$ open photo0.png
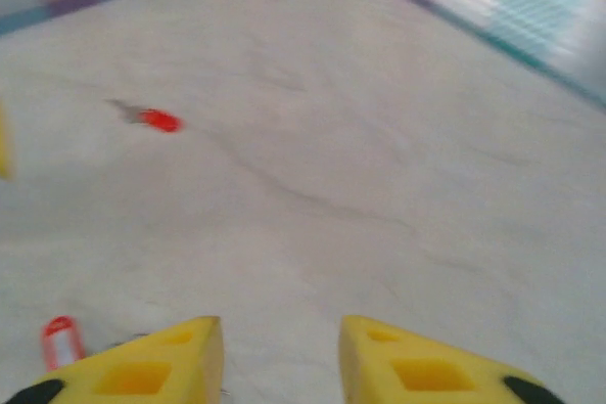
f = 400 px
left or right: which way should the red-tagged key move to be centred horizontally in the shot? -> Right
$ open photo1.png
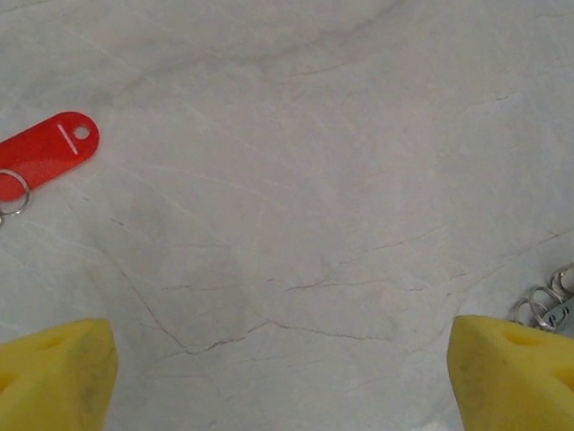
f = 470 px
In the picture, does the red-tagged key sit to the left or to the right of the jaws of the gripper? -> Left
